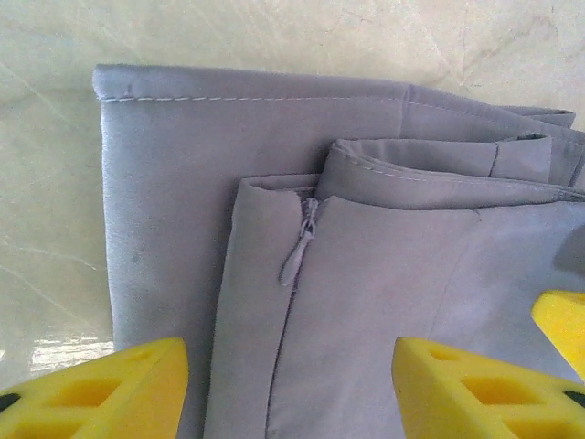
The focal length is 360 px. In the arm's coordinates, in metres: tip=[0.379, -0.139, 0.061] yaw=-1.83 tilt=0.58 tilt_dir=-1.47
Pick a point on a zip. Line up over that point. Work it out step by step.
Zip: pixel (297, 251)
Where the gripper would land: (250, 316)
Error right in the image ~ 0.015 m
Error up in the image ~ 0.020 m
Image right, in the arm's axes = (cos(yaw), sin(yaw)) = (cos(-1.83), sin(-1.83)) = (-0.256, -0.967)
Image up, in the arm's axes = (-sin(yaw), cos(yaw)) = (0.967, -0.256)
Move = error right * image right + error up * image up = 0.015 * (-0.256, -0.967) + 0.020 * (0.967, -0.256) = (0.015, -0.020) m
New position = tip + move = (0.379, -0.139) + (0.015, -0.020) = (0.394, -0.159) m
Distance to move = sqrt(0.015**2 + (-0.020)**2) = 0.025 m
Lined up before the move (within 0.02 m)? 0.025 >= 0.02, so no
